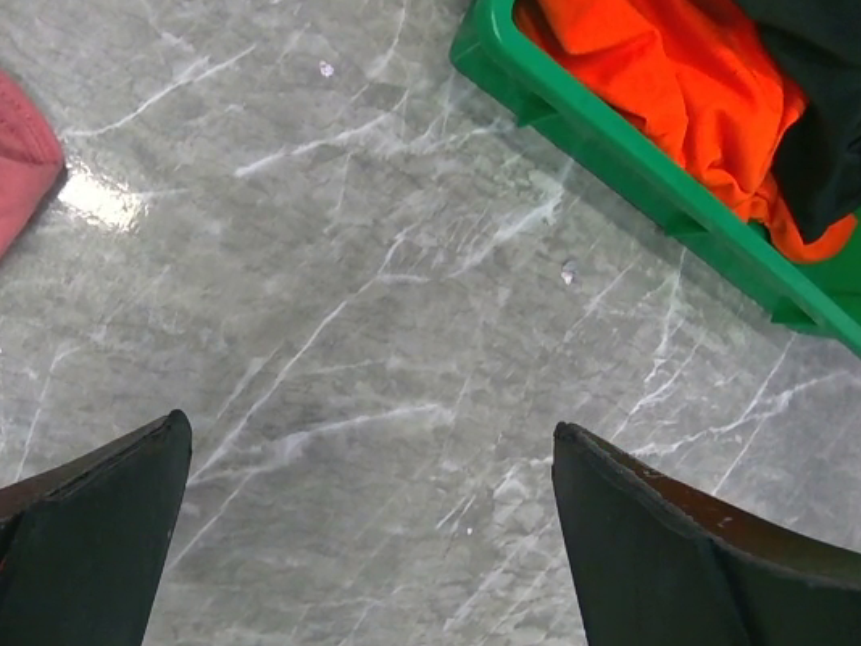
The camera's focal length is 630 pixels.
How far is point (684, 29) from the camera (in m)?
0.301
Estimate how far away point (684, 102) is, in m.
0.306
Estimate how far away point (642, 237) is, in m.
0.392
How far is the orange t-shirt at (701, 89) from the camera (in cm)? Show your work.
Physical size ~ 7.0 cm
Edge pixels: (655, 144), (755, 26)
Size in pixels = sqrt((755 - 655)**2 + (144 - 26)**2) = 155 px
Depth = focal length * physical size / size in pixels = 630 * 7.0 / 155 = 28.5 cm
